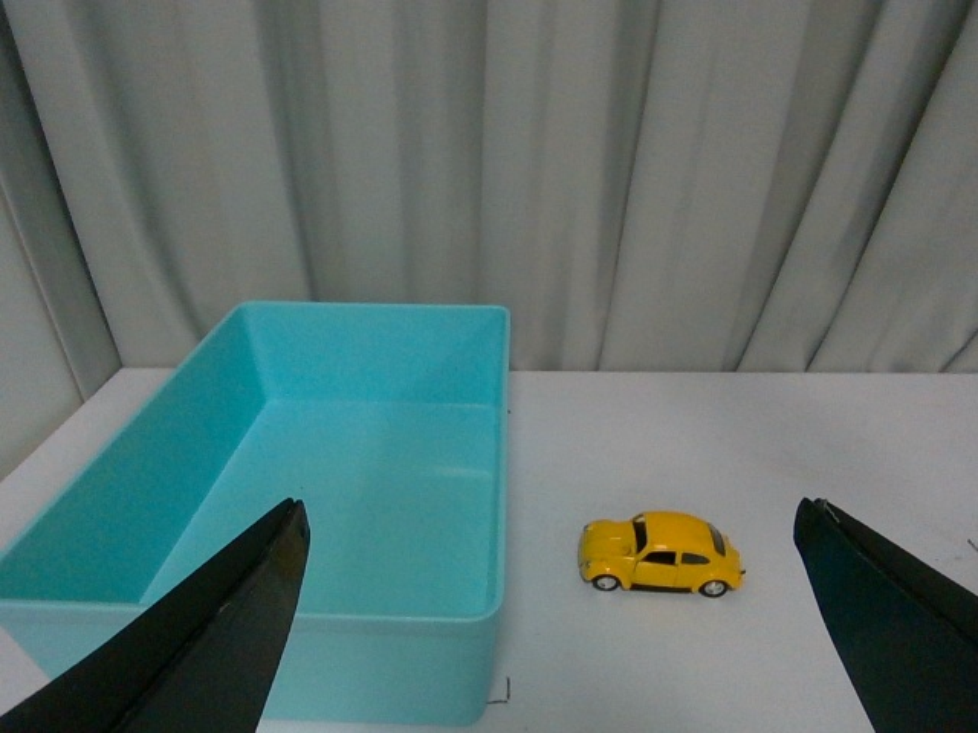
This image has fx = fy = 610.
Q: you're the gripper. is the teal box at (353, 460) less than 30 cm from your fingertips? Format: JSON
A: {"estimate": false}
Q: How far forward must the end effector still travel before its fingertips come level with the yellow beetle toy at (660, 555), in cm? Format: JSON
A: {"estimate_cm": 19.8}
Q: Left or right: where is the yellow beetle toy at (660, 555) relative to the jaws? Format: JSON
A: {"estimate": "right"}
